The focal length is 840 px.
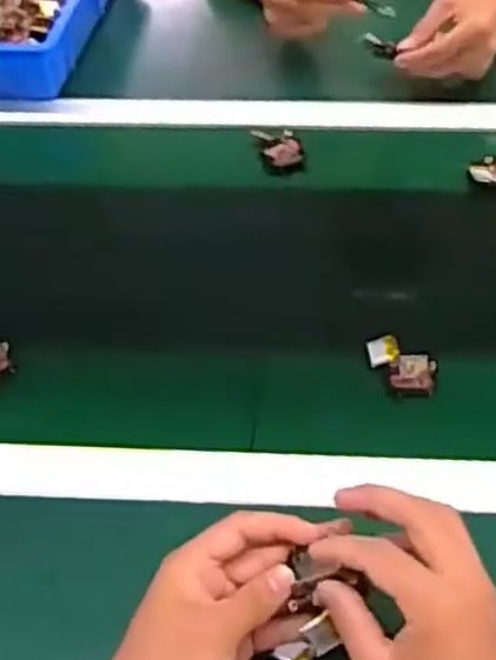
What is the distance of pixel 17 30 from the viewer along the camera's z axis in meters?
0.902

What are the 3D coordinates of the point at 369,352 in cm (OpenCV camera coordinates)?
(9.0, 1.7, 60.9)

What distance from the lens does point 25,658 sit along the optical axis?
1.772 ft

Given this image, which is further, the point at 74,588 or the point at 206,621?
the point at 74,588

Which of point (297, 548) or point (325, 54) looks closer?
point (297, 548)

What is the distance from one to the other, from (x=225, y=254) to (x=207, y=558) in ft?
0.870

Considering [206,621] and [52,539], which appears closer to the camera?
[206,621]

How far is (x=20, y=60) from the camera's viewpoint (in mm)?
872

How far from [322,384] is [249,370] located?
55 mm

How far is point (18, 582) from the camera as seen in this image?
54.6 centimetres

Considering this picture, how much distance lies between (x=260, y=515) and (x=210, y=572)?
0.130ft

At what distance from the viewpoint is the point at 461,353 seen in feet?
1.987

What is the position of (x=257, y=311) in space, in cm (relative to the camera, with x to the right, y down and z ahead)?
(0.8, -1.3, 62.5)

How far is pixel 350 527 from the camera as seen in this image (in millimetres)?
449

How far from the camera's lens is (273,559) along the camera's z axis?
0.447 meters

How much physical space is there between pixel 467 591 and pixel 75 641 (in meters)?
0.291

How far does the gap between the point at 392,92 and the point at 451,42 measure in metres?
0.144

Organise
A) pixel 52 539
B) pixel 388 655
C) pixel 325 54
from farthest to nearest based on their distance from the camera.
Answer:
1. pixel 325 54
2. pixel 52 539
3. pixel 388 655

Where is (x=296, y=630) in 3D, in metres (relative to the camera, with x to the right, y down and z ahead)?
(0.027, 0.168, 0.455)

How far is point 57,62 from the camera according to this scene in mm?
874

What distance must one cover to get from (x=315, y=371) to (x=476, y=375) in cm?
11.9

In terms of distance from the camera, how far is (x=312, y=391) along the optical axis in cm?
61.2

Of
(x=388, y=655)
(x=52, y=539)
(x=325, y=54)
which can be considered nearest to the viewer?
(x=388, y=655)
